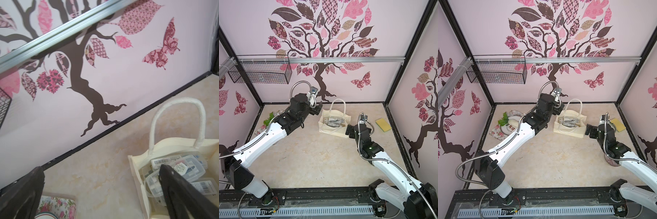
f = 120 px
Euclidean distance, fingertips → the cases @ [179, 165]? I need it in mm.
292 mm.

